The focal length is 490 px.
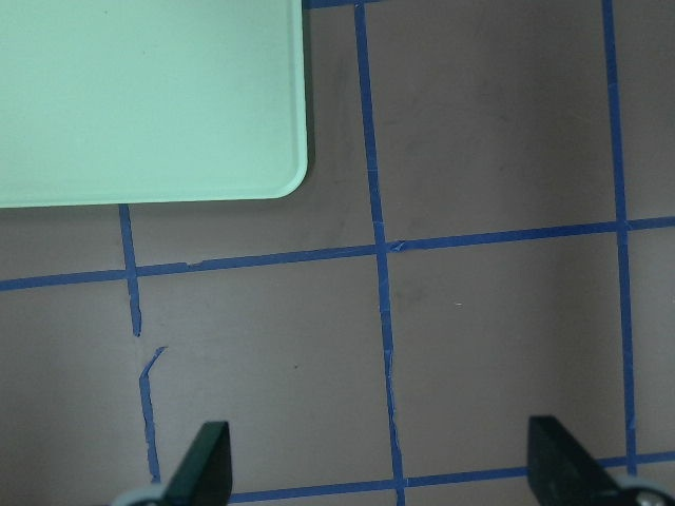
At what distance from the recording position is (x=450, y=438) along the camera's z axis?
0.502 metres

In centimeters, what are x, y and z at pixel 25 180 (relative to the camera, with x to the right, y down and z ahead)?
(-30.1, -7.1, 46.9)

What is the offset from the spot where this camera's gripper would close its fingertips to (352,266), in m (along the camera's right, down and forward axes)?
(0.001, -0.047, 0.324)

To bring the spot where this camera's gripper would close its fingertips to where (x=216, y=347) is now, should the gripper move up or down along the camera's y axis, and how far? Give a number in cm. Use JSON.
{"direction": "down", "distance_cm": 3.5}

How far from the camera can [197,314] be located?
0.486 meters

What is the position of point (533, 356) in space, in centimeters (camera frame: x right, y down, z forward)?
(19.6, 10.3, 49.5)

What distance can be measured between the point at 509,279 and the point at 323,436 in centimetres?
24.7

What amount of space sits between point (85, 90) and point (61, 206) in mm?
113

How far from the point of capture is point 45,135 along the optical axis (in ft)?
1.526

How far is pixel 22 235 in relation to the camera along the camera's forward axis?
47.5 centimetres

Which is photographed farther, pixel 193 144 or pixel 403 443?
pixel 403 443

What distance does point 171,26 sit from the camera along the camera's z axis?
45.9 cm

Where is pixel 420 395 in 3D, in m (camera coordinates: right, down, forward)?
(0.083, 0.143, 0.497)

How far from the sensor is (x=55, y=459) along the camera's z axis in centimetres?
49.7

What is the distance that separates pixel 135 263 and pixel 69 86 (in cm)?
17.7

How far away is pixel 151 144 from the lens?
46.8cm

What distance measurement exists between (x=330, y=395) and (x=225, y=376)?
108mm

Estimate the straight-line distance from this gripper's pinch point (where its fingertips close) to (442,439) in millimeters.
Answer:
377

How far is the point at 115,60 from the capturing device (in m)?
0.460

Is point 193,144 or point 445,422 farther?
point 445,422

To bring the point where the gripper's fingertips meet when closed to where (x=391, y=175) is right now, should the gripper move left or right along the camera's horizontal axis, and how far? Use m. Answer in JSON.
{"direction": "right", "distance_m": 0.039}

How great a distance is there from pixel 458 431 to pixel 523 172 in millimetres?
269

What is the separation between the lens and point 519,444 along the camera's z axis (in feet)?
1.651

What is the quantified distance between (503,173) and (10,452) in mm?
571
